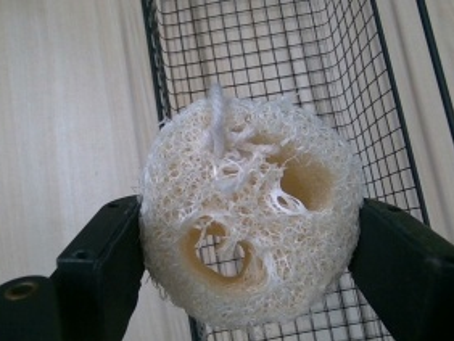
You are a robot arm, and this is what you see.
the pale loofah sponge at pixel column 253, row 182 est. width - 2.2 inches
